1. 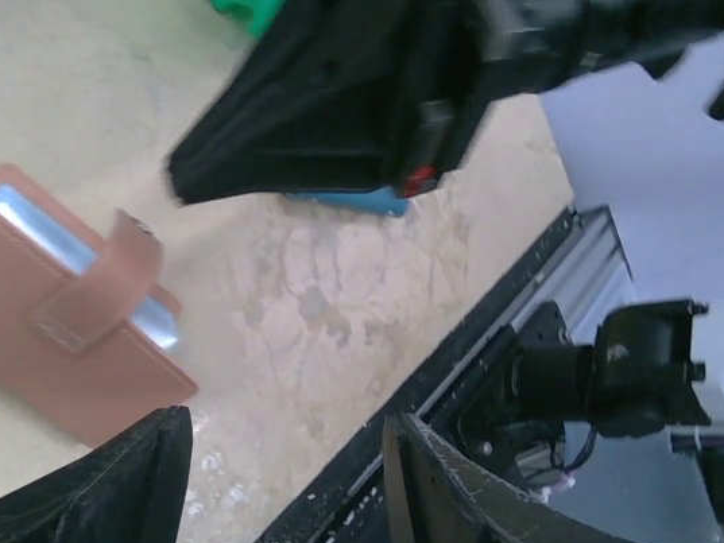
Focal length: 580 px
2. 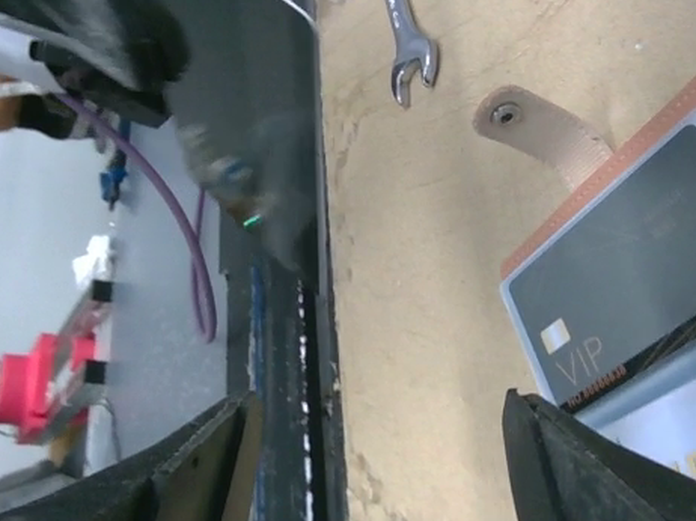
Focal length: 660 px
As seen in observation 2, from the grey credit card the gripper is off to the left.
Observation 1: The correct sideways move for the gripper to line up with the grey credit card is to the left.
